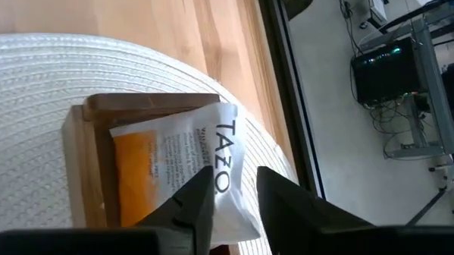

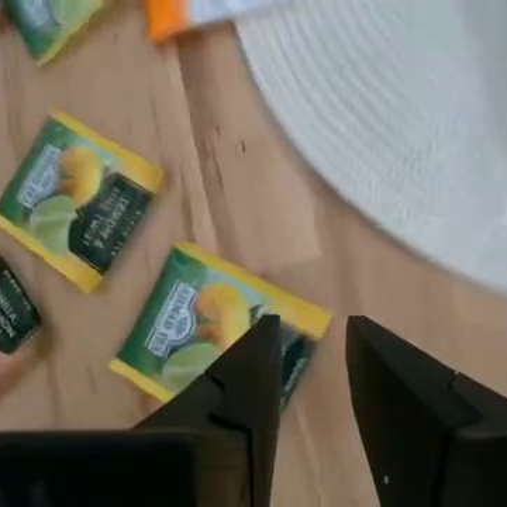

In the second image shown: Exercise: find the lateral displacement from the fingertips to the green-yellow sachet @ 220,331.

3.5 centimetres left

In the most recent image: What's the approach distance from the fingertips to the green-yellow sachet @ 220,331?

7.3 centimetres

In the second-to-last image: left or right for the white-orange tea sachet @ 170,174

left

